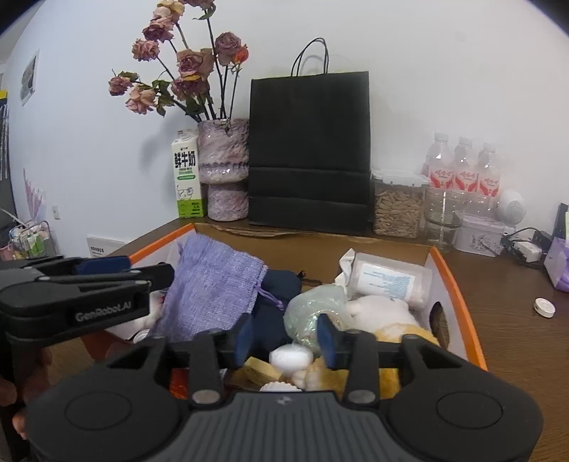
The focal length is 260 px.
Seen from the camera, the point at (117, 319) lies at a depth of 11.1 cm.
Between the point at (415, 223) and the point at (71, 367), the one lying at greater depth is the point at (415, 223).
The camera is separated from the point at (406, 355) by 7.6 cm.
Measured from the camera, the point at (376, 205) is 49.6 cm away.
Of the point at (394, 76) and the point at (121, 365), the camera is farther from the point at (394, 76).
